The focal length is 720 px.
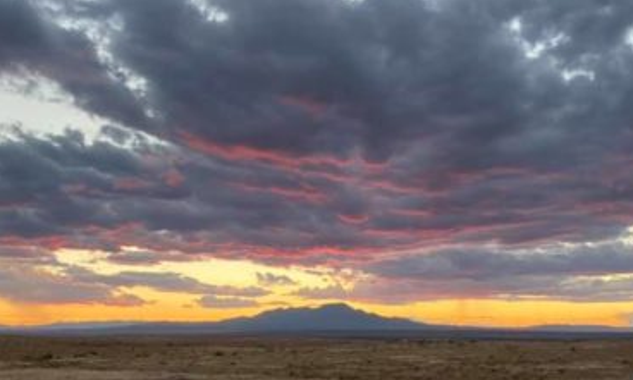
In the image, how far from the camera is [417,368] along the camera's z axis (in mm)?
61275

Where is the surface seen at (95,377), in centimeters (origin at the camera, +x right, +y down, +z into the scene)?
(-1651, 1408, 5358)

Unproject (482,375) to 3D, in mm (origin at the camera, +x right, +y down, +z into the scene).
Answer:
(12537, 14044, 52990)

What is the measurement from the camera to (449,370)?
58.6 metres

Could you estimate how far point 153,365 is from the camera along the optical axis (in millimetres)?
69682

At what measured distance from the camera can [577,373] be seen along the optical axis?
53.3m

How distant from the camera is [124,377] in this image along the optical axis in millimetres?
53810

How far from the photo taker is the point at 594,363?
64737 mm

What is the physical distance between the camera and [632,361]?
6559cm

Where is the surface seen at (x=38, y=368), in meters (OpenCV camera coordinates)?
(-24.52, 15.88, 63.54)

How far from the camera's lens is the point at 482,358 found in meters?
76.7

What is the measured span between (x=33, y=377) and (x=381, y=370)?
2730cm

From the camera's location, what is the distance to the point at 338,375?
54.6m

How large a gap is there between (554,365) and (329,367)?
2054 centimetres
